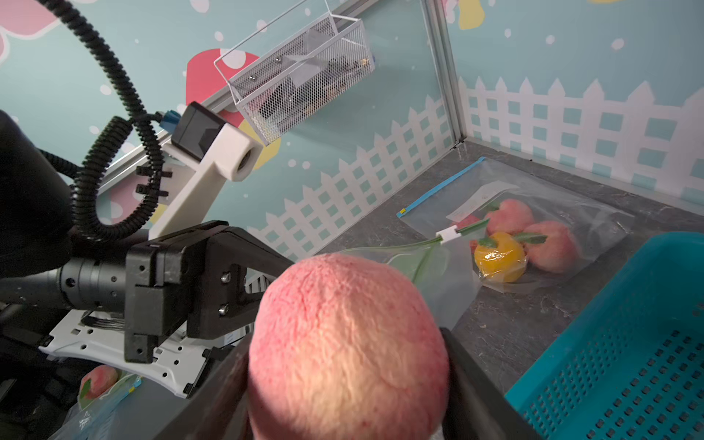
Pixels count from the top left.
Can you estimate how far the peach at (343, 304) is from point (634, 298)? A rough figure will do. 38 centimeters.
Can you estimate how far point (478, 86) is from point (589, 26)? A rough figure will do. 26 centimeters.
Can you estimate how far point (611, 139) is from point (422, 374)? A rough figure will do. 66 centimeters.
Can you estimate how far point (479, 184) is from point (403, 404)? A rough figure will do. 67 centimeters.
